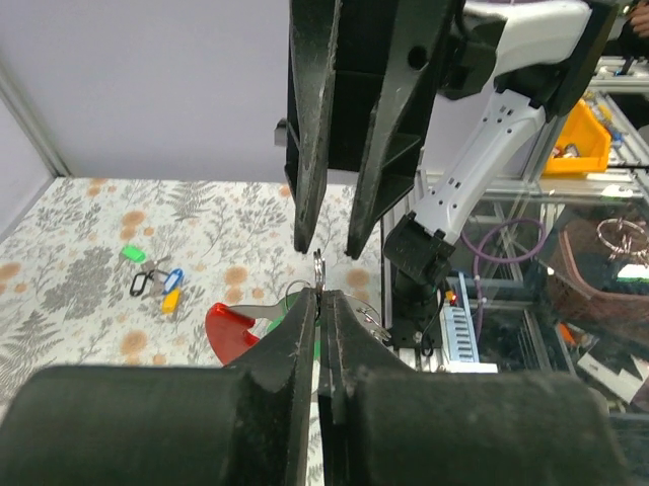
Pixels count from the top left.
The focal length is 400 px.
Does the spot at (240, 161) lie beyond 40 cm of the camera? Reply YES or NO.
YES
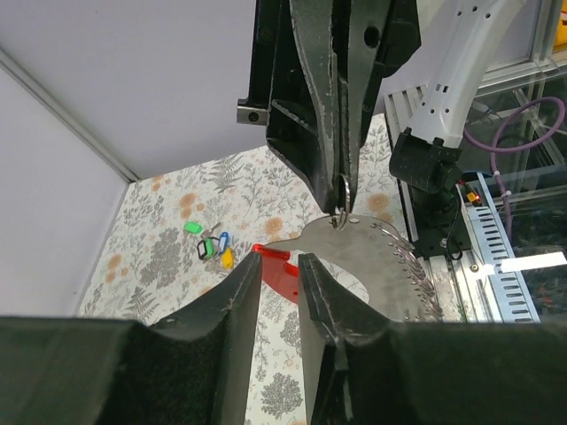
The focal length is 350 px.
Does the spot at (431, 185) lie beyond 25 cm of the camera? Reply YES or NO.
YES
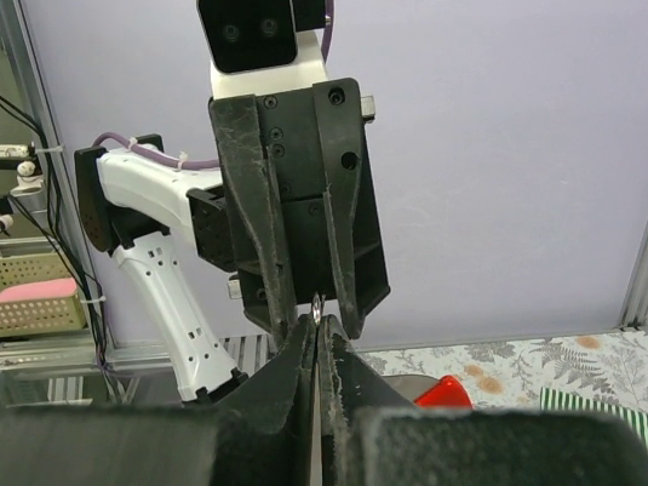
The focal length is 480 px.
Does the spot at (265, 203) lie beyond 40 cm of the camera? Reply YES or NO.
NO
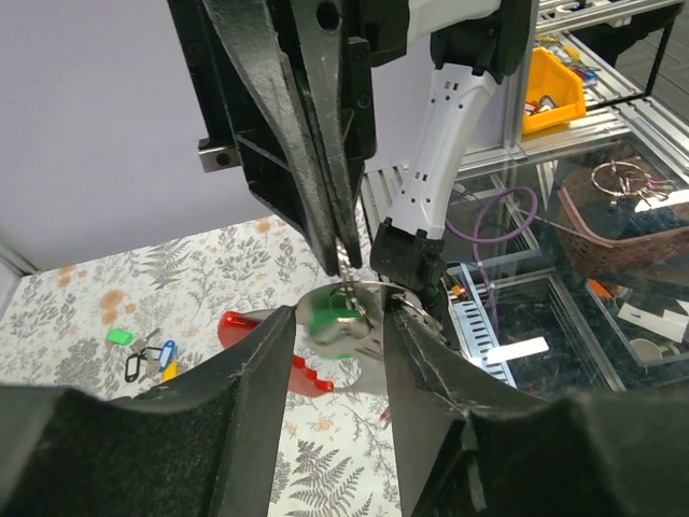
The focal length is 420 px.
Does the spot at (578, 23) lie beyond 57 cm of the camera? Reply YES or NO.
YES
